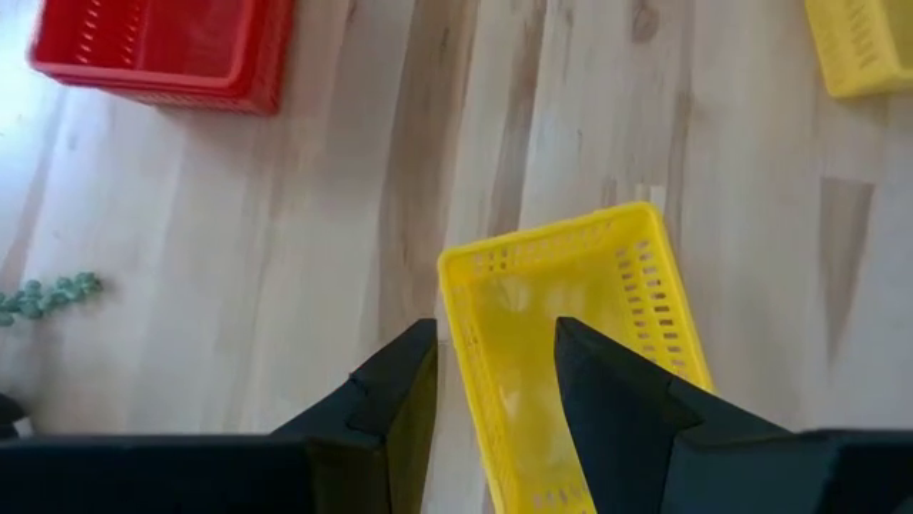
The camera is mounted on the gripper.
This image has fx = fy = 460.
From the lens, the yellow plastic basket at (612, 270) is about 28 cm away.
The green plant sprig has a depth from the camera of 29 cm.
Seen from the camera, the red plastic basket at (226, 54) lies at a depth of 30 cm.
